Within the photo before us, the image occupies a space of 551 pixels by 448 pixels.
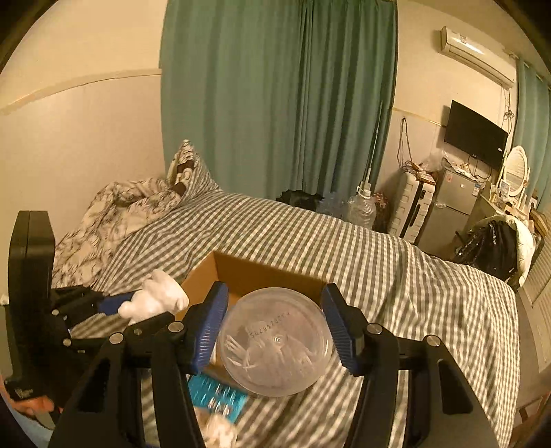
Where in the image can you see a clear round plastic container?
(276,341)

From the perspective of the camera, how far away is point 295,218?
64.5 cm

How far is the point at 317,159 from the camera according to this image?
216.9 centimetres

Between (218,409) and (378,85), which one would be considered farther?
(378,85)

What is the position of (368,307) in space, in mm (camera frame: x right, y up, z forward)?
(187, -152, 377)

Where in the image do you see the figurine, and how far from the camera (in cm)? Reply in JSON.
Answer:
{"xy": [155, 300], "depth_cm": 16.6}

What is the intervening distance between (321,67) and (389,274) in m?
2.14

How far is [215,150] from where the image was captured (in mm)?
1111

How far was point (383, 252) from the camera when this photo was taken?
0.51m

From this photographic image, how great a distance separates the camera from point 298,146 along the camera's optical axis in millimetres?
2151

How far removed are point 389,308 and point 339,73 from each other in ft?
7.08

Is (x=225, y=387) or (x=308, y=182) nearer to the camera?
(x=225, y=387)

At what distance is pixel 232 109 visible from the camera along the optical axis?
43.47 inches

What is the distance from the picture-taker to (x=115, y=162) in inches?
21.67

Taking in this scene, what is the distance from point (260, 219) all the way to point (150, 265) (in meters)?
0.34

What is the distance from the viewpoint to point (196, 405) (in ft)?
0.76

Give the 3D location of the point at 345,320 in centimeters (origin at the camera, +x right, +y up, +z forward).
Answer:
(2.9, -3.6, 7.8)

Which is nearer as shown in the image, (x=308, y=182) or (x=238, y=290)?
(x=238, y=290)

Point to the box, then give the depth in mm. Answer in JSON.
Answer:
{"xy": [262, 272], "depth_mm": 369}

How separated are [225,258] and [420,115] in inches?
83.42
